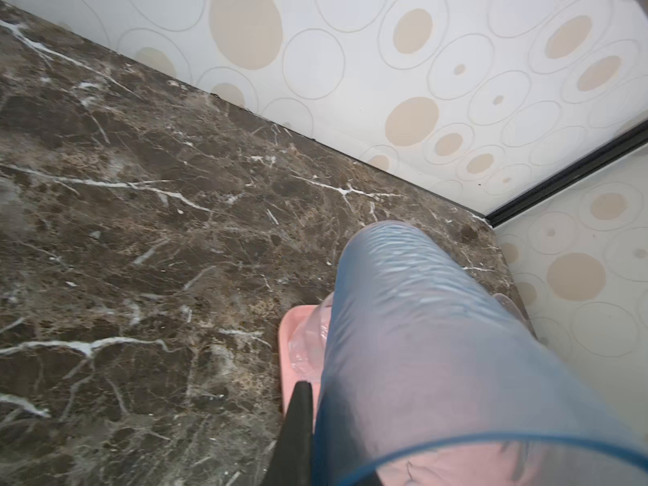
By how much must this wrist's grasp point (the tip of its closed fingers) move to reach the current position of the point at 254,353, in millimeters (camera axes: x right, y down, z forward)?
(-73, 61, 201)

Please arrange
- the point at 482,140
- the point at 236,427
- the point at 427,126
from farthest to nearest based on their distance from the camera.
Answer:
the point at 482,140 → the point at 427,126 → the point at 236,427

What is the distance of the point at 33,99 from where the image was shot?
0.960ft

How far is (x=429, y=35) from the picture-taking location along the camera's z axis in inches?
16.83

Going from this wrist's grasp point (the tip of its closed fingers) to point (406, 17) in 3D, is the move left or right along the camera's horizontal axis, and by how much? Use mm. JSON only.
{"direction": "right", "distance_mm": 124}

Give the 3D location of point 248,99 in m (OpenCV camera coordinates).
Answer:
(-0.135, -0.238, 0.480)

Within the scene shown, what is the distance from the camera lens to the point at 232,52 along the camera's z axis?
422 mm

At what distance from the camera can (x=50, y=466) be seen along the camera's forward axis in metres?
0.189

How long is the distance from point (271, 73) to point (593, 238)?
2.505ft

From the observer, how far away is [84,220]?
26.7 centimetres

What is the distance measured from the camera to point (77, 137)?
0.299 meters

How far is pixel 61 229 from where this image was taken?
0.833 feet

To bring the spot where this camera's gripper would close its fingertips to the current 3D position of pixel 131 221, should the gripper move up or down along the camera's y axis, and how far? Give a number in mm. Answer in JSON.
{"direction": "up", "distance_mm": 72}

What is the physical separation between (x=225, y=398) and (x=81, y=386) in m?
0.116

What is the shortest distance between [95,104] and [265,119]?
0.237 m

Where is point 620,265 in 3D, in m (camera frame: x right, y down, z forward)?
(0.621, 0.045, 0.585)

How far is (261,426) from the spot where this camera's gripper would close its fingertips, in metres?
0.218

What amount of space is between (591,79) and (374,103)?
389mm

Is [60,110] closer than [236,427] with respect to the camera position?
No

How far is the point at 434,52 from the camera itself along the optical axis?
0.449 meters

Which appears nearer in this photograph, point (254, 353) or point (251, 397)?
point (251, 397)

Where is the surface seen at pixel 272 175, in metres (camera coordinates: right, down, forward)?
(-0.081, -0.098, 0.426)

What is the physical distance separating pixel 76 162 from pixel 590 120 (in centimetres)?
87.5

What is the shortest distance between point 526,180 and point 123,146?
33.62 inches

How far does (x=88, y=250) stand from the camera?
10.14 inches

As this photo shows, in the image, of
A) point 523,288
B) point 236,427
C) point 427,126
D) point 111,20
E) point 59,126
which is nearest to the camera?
point 236,427

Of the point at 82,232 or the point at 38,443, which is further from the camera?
the point at 82,232
